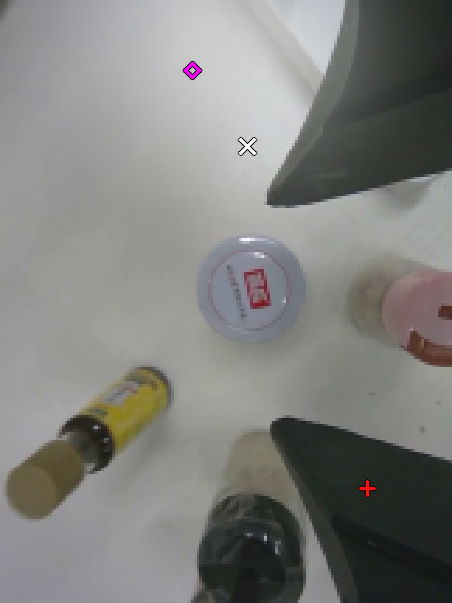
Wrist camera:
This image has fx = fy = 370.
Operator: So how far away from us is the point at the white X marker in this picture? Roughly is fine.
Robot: 29 cm
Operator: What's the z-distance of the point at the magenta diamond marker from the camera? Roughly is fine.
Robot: 29 cm
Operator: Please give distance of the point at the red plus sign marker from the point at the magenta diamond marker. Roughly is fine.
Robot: 31 cm
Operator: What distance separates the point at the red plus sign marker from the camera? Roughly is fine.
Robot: 10 cm
